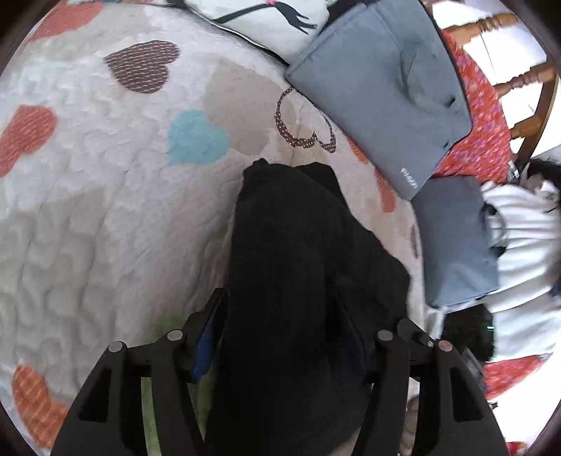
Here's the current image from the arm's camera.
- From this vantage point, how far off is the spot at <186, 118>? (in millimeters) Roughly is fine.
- 141 millimeters, roughly.
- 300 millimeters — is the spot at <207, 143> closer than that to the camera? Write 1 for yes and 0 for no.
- 1
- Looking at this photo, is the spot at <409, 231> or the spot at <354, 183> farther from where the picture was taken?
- the spot at <409, 231>
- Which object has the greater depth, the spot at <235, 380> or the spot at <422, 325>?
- The spot at <422, 325> is more distant.
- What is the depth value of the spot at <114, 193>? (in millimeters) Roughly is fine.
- 99 millimeters.
